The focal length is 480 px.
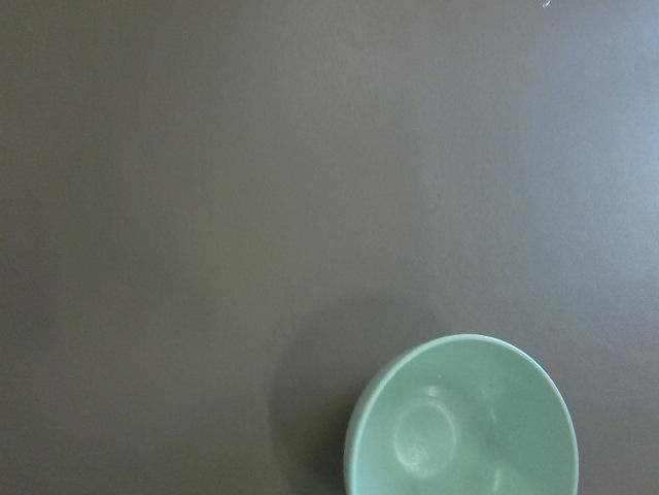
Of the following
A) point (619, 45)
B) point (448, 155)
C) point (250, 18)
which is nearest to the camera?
point (250, 18)

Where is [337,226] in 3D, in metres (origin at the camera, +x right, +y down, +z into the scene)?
(0.005, -0.015, 0.299)

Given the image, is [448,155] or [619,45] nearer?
[448,155]

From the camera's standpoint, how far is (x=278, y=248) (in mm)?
286

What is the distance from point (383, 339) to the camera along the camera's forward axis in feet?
0.98

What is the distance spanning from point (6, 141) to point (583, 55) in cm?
40.3

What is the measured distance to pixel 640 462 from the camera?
1.138ft

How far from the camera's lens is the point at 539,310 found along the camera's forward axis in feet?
1.10

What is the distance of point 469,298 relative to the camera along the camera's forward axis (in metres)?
0.32

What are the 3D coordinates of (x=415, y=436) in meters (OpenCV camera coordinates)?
(0.051, 0.111, 0.285)

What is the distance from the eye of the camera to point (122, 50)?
0.27 meters

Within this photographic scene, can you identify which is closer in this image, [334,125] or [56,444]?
[56,444]

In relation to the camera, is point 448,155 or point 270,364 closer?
point 270,364

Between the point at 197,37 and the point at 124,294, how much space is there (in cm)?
15.7

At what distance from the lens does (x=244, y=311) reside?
27.6cm

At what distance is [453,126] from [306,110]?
0.11m

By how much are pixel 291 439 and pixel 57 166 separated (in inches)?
7.80

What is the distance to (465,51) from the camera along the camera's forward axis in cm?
34.4

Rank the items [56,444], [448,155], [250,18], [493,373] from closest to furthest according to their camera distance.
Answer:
[56,444] < [493,373] < [250,18] < [448,155]

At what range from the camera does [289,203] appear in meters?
0.29

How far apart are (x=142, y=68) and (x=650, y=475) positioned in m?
0.44

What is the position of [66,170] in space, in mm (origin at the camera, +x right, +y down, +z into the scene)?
(-141, -43, 257)

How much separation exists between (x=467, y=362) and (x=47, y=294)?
228 millimetres
